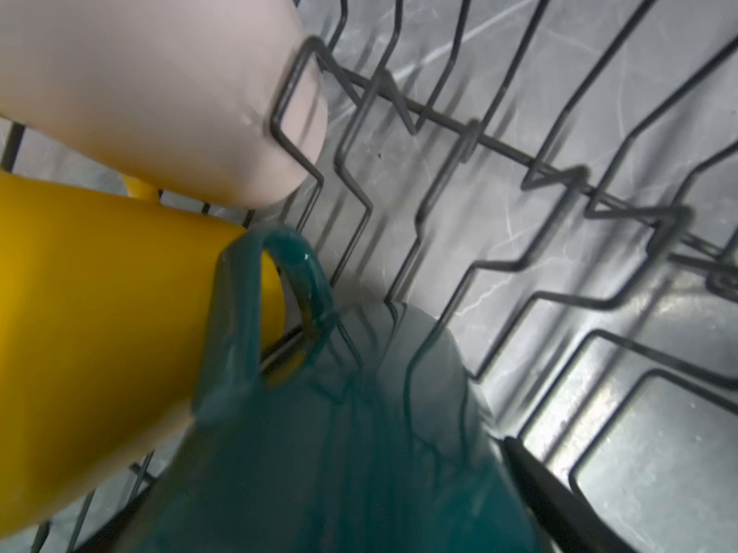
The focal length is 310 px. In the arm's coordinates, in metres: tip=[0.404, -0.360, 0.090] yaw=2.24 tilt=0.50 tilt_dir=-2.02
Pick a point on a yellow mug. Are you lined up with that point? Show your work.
Yellow mug: at (54, 311)
Spot straight below the gripper: (387, 380)
Gap right in the image ~ -0.051 m
Gap up in the image ~ 0.045 m
Image right, in the arm's axes = (cos(yaw), sin(yaw)) = (cos(2.24), sin(2.24)) = (-0.620, 0.784)
Image up, in the arm's axes = (-sin(yaw), cos(yaw)) = (-0.784, -0.620)
Move = gap right * image right + gap up * image up = -0.051 * (-0.620, 0.784) + 0.045 * (-0.784, -0.620) = (-0.004, -0.068) m
New position = tip + move = (0.404, -0.360) + (-0.004, -0.068) = (0.400, -0.428) m
Length of the move = sqrt((-0.004)**2 + (-0.068)**2) = 0.068 m
Lined up (within 0.02 m)? 0.068 >= 0.02, so no
